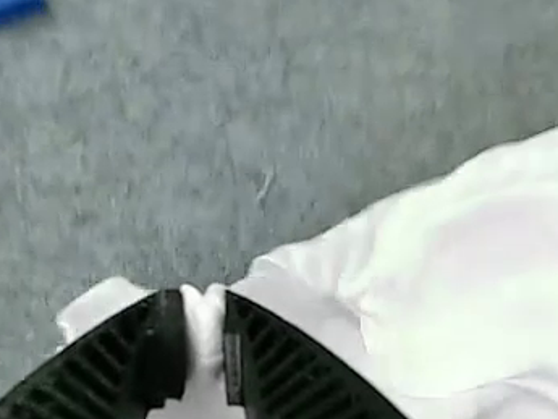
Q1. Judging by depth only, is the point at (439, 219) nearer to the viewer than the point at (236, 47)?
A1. Yes

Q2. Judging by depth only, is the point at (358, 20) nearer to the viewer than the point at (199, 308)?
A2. No

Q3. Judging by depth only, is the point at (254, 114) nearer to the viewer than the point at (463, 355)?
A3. No

